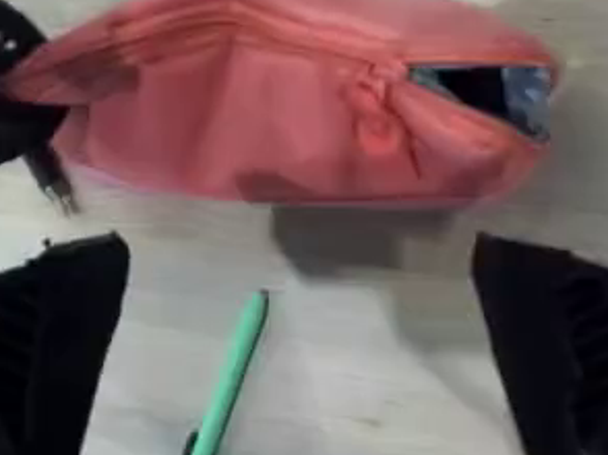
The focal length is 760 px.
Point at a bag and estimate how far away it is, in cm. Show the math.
Pixel: (278, 83)
Opposite edges: (9, 77), (553, 89)
Size in the image = √((553 - 9)² + (89 - 77)²) = 544 px
True size ≈ 20.3 cm
Depth = focal length · true size / size in the image = 760 · 20.3 / 544 = 28.4 cm
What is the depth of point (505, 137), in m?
0.25
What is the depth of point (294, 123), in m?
0.28
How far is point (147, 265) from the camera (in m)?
0.38
